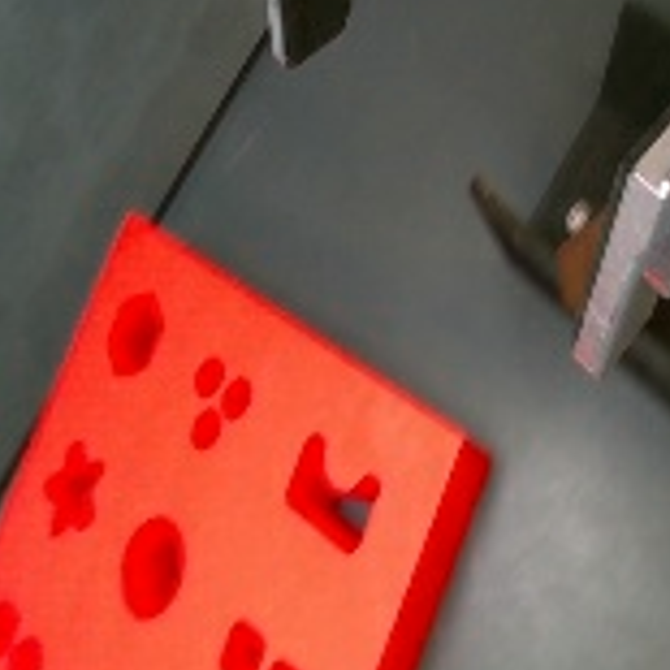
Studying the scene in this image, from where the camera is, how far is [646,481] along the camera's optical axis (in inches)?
11.49

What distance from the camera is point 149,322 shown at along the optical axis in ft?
1.32

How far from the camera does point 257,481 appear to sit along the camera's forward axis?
32.7cm

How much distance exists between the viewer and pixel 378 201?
384 millimetres

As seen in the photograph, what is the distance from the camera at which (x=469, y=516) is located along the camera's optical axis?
323 mm

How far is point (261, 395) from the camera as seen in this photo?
33.6 cm

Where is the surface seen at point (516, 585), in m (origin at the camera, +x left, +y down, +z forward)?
(-0.084, 0.087, 0.310)

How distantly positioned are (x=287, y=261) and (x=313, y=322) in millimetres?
35

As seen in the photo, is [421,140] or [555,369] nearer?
[555,369]

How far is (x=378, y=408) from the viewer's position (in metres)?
0.30

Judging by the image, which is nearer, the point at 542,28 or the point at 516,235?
the point at 516,235

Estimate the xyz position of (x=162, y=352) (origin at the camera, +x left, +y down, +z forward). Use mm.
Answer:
(91, 7, 371)

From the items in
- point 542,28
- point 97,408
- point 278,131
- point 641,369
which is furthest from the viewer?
point 278,131

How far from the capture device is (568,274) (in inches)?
9.90

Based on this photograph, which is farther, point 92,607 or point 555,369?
point 92,607

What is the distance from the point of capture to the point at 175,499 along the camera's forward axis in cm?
34.8

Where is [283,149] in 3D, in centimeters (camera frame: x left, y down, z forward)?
(3.2, -8.7, 42.4)

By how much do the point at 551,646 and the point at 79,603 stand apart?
0.24m

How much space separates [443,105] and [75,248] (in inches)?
9.68

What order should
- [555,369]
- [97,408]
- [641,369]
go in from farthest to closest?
[97,408] > [555,369] > [641,369]

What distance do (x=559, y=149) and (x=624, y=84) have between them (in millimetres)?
40

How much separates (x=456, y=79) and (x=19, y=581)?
1.041 ft

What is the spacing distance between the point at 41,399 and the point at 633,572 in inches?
14.73
